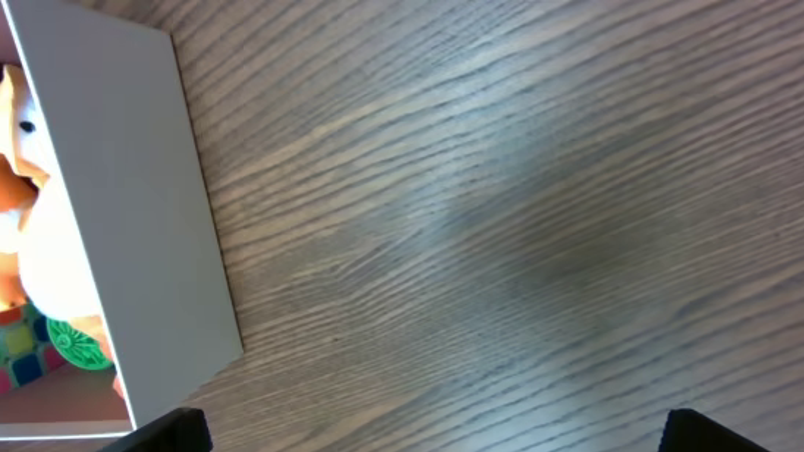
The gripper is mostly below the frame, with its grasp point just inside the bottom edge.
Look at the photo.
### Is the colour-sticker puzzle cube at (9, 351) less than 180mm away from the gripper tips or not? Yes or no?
no

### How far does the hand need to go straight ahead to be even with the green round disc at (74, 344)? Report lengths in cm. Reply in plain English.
The along-axis distance from the fingertips to the green round disc at (74, 344) works out to 16.6cm.

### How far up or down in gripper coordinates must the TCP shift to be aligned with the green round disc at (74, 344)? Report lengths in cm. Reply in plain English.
In the gripper frame, the vertical correction needed to align with the green round disc at (74, 344) is 9.3cm down.

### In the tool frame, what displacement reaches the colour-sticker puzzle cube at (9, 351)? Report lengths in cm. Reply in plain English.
In gripper coordinates, the offset from the fingertips to the colour-sticker puzzle cube at (9, 351) is 25.5cm left, 9.7cm down and 16.4cm forward.

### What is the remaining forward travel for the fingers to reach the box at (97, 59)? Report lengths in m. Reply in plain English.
Looking down the gripper's axis, the fingertips are behind the box at (97, 59) by 0.157m.

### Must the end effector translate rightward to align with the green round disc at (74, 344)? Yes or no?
no

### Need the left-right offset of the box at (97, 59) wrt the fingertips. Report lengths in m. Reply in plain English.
The TCP must translate sideways to align with the box at (97, 59), by 0.149m left.

